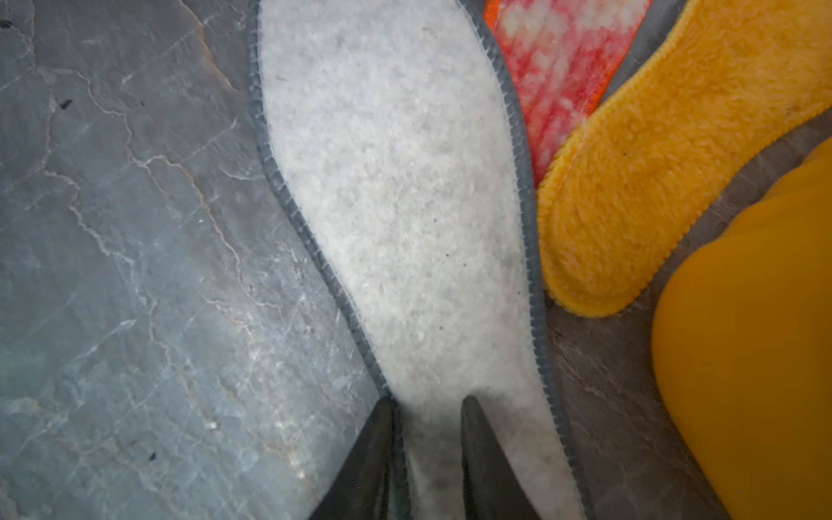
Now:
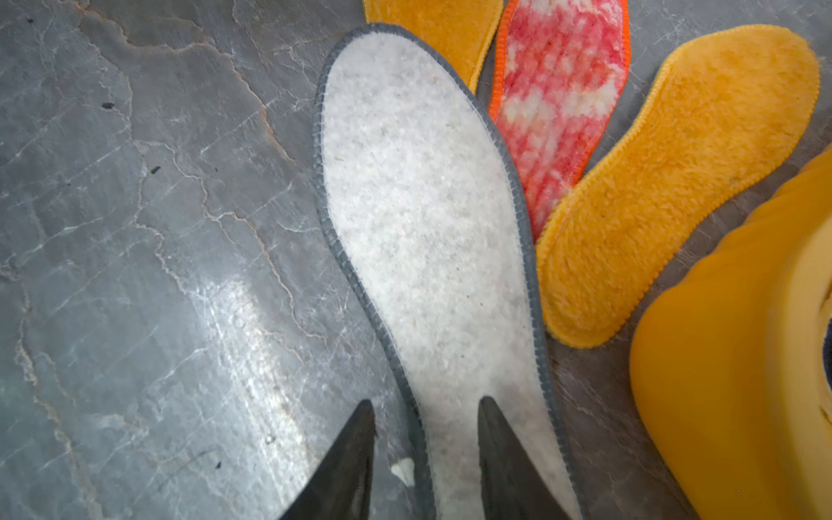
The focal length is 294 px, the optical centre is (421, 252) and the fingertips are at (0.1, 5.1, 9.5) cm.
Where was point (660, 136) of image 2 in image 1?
[701, 52]
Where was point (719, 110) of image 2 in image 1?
[777, 21]
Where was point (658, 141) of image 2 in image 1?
[698, 59]
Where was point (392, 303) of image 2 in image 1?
[354, 265]
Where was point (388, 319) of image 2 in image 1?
[348, 284]
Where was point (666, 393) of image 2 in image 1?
[697, 371]
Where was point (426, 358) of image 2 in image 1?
[397, 330]
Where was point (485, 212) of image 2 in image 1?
[472, 146]
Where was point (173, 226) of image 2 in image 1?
[90, 173]
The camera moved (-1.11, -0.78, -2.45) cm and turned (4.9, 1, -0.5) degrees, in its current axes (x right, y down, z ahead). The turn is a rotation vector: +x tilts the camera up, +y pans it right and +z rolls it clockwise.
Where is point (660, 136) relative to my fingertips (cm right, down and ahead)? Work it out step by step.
In image 1: (701, 52)
Lens distortion: small
Without the rotation = (701, 52) rotated by (-4.9, -1, 0.5) degrees = (679, 92)
Disparity in y = 92 - 136 = -44 px
Pixels from centre = 92 - 252 = -160 px
Depth = (focal length * move down - pixels from centre * move ahead) / disparity = (294 * (-0.78) - (-160) * (-2.45)) / (-44) = (-229.32 - 392) / (-44) = -621.32 / (-44) = 14.1 cm
Right of the camera ≈ 11.5 cm
Down from the camera ≈ -5.2 cm
Offset = (right, down, depth) - fingertips = (11.5, -5.2, 14.1) - (0.1, 5.1, 9.5) = (11.4, -10.3, 4.6) cm
Would closing now pinch that exact spot? no
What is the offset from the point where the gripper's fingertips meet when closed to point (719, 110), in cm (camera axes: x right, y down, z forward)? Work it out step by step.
In image 1: (777, 21)
Lens distortion: small
Without the rotation = (777, 21) rotated by (-4.9, -1, 0.5) degrees = (746, 66)
Disparity in y = 66 - 110 = -44 px
Pixels from centre = 66 - 252 = -186 px
Depth = (focal length * move down - pixels from centre * move ahead) / disparity = (294 * (-0.78) - (-186) * (-2.45)) / (-44) = (-229.32 - 455.7) / (-44) = -685.02 / (-44) = 15.6 cm
Right of the camera ≈ 15.9 cm
Down from the camera ≈ -7.1 cm
Offset = (right, down, depth) - fingertips = (15.9, -7.1, 15.6) - (0.1, 5.1, 9.5) = (15.8, -12.2, 6.1) cm
Would closing now pinch that exact spot? no
